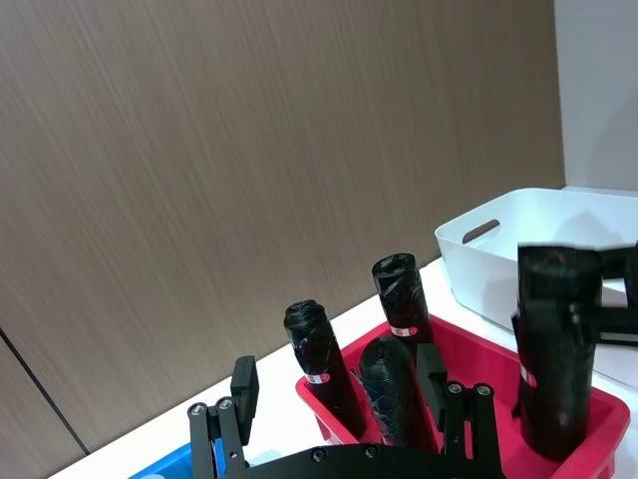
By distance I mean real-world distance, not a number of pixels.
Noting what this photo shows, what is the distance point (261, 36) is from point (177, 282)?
1.140 feet

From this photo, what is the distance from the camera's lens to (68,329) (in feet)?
1.57

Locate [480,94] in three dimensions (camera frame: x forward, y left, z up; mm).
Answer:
(705, -289, 253)

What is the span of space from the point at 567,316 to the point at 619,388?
220 millimetres

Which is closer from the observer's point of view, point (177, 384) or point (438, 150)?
point (177, 384)

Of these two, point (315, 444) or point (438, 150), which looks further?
point (438, 150)

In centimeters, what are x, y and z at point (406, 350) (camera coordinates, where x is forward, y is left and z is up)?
(28.5, -6.2, -8.4)

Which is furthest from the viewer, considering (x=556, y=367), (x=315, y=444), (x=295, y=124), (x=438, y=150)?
(x=438, y=150)

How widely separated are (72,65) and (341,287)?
468mm

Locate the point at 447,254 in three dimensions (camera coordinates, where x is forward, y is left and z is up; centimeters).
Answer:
(54.1, -17.4, -2.8)

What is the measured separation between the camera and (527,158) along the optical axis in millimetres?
791

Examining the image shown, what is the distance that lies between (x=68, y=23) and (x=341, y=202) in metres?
0.41

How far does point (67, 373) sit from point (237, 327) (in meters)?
0.22

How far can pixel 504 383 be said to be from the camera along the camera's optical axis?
1.264 ft

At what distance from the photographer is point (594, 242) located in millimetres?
550

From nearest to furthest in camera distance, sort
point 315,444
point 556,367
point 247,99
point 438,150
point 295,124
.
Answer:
1. point 556,367
2. point 315,444
3. point 247,99
4. point 295,124
5. point 438,150

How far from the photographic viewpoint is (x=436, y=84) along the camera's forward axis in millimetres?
657

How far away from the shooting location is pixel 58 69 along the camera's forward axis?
1.410 ft

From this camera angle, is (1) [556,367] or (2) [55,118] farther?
(2) [55,118]

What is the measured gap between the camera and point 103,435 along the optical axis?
52.0 centimetres

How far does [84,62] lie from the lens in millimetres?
439

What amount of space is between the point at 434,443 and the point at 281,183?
0.39 metres

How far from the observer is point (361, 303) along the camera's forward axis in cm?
67.0
